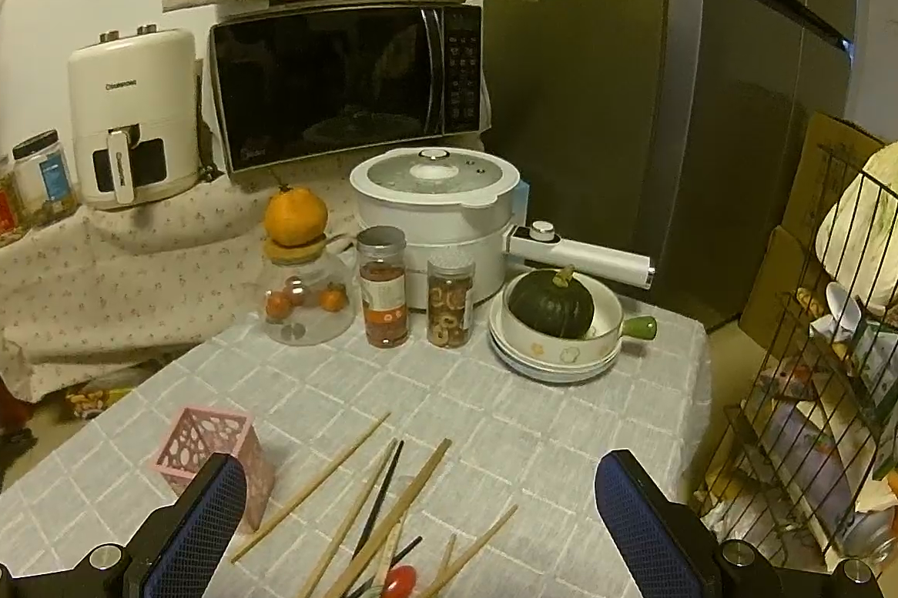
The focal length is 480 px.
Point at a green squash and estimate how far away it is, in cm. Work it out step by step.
Position in the image: (550, 302)
Endpoints: (508, 303), (594, 303)
Size in pixels = 594 - 508 = 86 px
True size: about 9.9 cm
Distance = focal length * true size / size in pixels = 480 * 9.9 / 86 = 55.3 cm
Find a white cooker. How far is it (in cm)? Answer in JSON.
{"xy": [447, 197], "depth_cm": 54.8}
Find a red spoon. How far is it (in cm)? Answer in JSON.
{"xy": [400, 582], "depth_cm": 35.2}
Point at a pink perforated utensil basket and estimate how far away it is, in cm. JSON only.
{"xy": [199, 433], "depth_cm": 39.7}
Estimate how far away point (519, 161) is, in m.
1.00
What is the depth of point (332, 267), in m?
0.61
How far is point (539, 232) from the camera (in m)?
0.60
